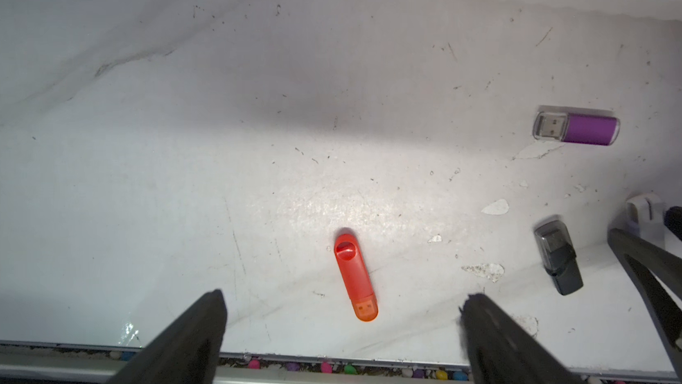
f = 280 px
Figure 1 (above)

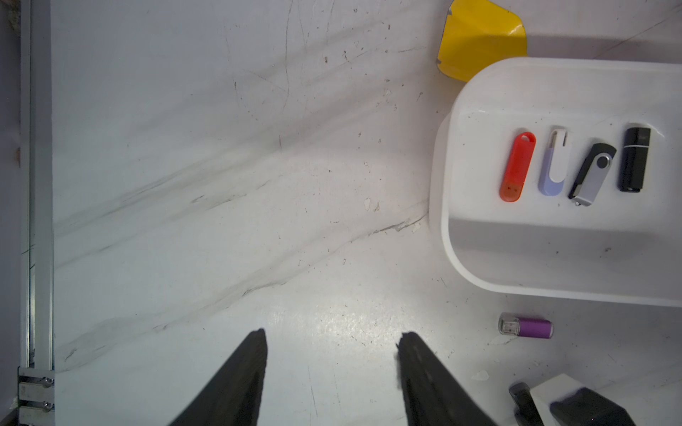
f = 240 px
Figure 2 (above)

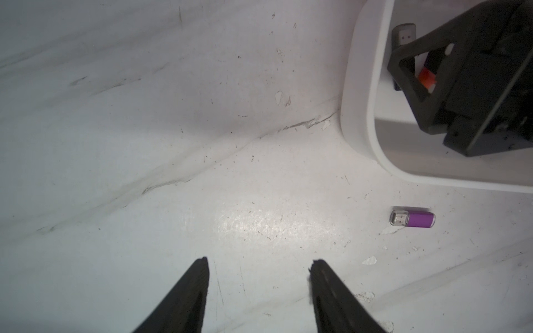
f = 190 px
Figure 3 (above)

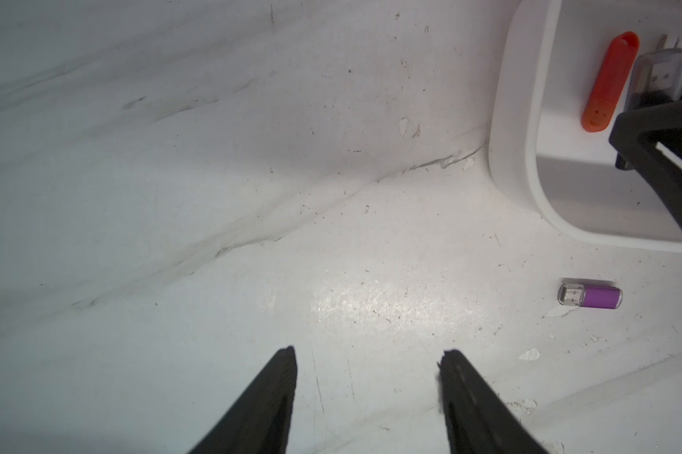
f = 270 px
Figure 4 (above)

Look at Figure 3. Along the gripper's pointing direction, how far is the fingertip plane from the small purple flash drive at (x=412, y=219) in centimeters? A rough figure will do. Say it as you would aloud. Ten centimetres
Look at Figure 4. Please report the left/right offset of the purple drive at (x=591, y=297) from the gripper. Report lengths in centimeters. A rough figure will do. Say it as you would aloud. Right eighteen centimetres
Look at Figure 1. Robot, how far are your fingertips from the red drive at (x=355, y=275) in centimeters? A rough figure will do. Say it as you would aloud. Ten centimetres
